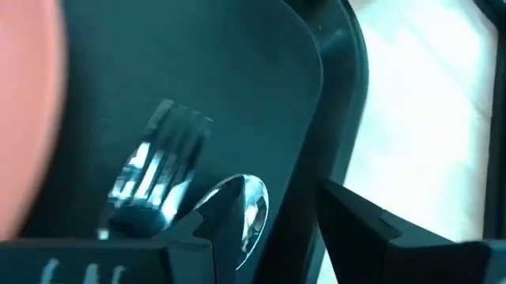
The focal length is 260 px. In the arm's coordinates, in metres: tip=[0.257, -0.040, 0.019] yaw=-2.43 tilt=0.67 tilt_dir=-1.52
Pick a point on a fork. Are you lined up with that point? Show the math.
Fork: at (160, 161)
Where the gripper would land if lowered straight down: (254, 185)
Offset right in the image ≈ -0.046 m
Offset up in the image ≈ 0.011 m
Image right, in the arm's axes = (cos(yaw), sin(yaw)) = (cos(-2.43), sin(-2.43)) = (-0.757, -0.653)
Image up, in the arm's axes = (-sin(yaw), cos(yaw)) = (0.653, -0.757)
Move = offset right × image right + offset up × image up = -0.046 × (-0.757, -0.653) + 0.011 × (0.653, -0.757) = (0.042, 0.022) m
Target = tip + move = (0.257, -0.040) + (0.042, 0.022) = (0.299, -0.018) m
Distance to move = √(0.042² + 0.022²) = 0.047 m
Lined up (within 0.02 m)? 0.047 ≥ 0.02, so no
